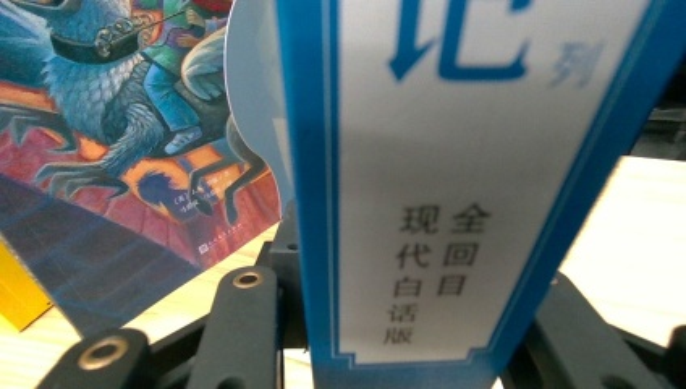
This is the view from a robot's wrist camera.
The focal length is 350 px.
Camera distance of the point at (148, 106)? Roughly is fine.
17 centimetres
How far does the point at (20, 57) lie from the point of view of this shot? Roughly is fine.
13 centimetres
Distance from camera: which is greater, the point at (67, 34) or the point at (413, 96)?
The point at (67, 34)
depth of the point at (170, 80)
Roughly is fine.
17 centimetres
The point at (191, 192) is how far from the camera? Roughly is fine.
20 centimetres
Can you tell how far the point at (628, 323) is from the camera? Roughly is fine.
19 centimetres
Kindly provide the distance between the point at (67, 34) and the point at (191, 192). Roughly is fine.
9 centimetres
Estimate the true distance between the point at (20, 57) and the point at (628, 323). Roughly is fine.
30 centimetres
